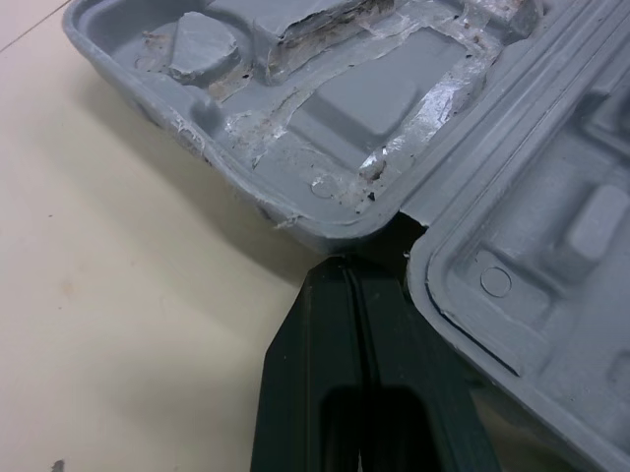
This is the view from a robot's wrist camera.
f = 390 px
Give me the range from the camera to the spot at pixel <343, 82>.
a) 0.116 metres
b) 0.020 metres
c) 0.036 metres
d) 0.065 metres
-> a) 0.116 metres
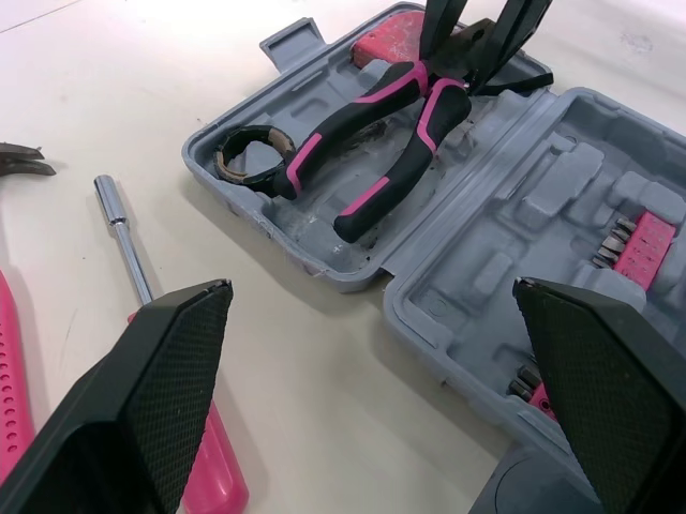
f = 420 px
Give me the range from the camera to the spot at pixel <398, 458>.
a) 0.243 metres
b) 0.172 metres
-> b) 0.172 metres
